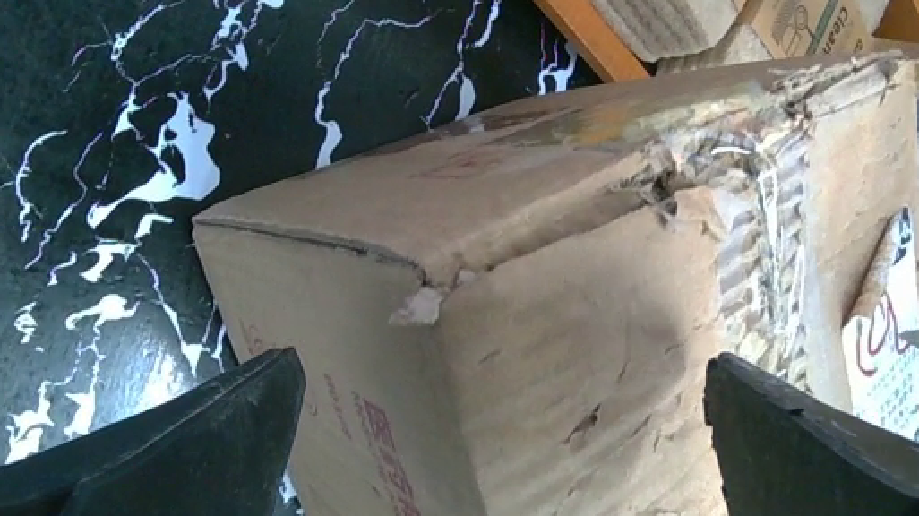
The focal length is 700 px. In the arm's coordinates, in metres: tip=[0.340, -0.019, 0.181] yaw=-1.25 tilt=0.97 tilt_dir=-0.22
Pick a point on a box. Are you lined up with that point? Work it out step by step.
Box: pixel (507, 296)
Going straight down, the gripper lands at: (498, 365)
Offset right in the picture ≈ -0.012 m
Offset up in the picture ≈ 0.018 m
Picture right, in the arm's axes = (cos(yaw), sin(yaw)) = (cos(-1.25), sin(-1.25)) = (0.315, -0.949)
Picture up, in the arm's axes = (-sin(yaw), cos(yaw)) = (0.949, 0.315)
Move = offset right × picture right + offset up × picture up = -0.012 × (0.315, -0.949) + 0.018 × (0.949, 0.315) = (0.013, 0.017) m
Target = tip + move = (0.340, -0.019) + (0.013, 0.017) = (0.353, -0.002) m
Length of the move = √(0.013² + 0.017²) = 0.021 m
Lined up (within 0.02 m)? 0.021 ≥ 0.02, so no
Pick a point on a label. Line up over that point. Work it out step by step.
Label: pixel (801, 13)
Going straight down, the gripper lands at: (498, 365)
Offset right in the picture ≈ 0.267 m
Offset up in the picture ≈ 0.145 m
Picture right, in the arm's axes = (cos(yaw), sin(yaw)) = (cos(-1.25), sin(-1.25)) = (0.315, -0.949)
Picture up, in the arm's axes = (-sin(yaw), cos(yaw)) = (0.949, 0.315)
Move = offset right × picture right + offset up × picture up = 0.267 × (0.315, -0.949) + 0.145 × (0.949, 0.315) = (0.222, -0.208) m
Target = tip + move = (0.340, -0.019) + (0.222, -0.208) = (0.562, -0.227) m
Length of the move = √(0.222² + (-0.208)²) = 0.304 m
Lined up before moving (within 0.02 m)? 0.304 ≥ 0.02, so no
